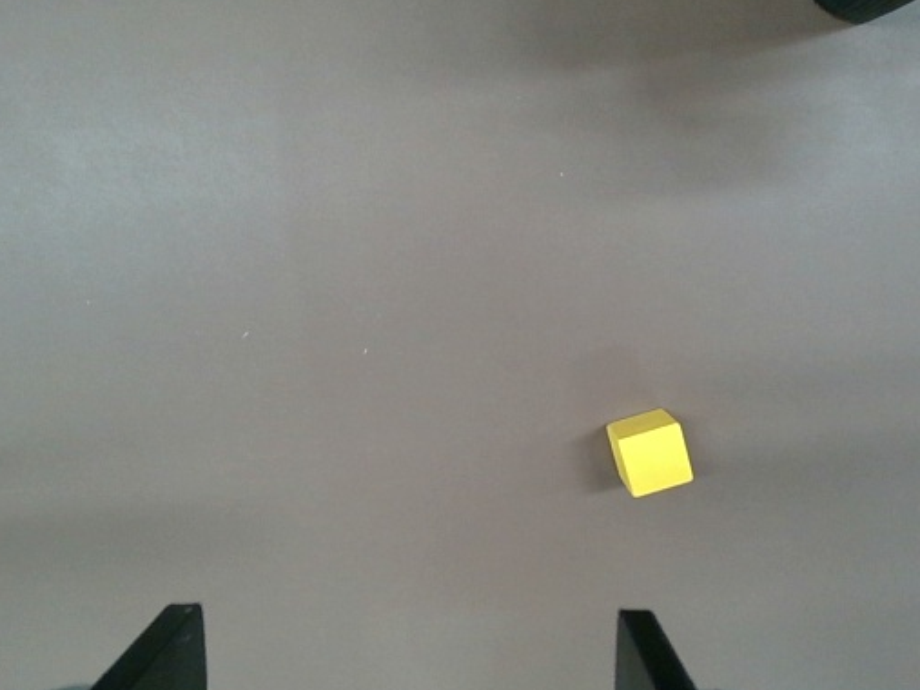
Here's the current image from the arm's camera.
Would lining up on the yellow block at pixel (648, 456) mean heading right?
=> Yes
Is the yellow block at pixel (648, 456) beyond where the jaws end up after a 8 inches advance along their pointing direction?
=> Yes
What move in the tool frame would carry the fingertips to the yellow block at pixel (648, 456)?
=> Right by 6.2 inches, down by 2.0 inches, forward by 14.9 inches
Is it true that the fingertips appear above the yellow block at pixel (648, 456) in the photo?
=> No
